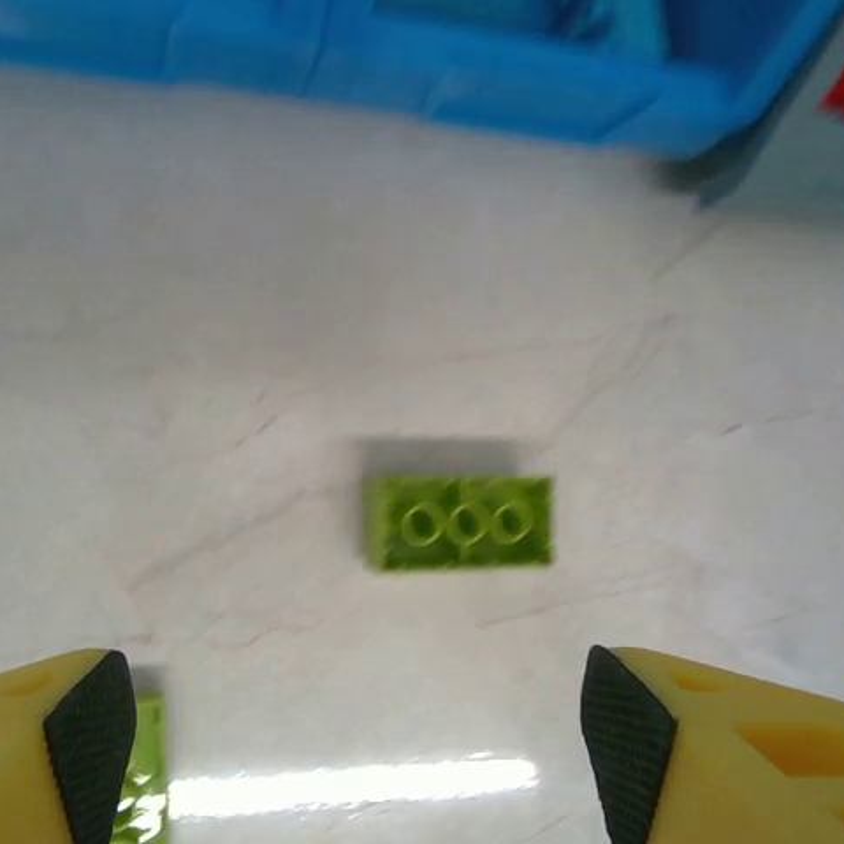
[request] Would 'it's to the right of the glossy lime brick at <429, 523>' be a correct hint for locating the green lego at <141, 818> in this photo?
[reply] no
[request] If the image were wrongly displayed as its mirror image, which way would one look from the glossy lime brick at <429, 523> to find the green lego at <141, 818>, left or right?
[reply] right
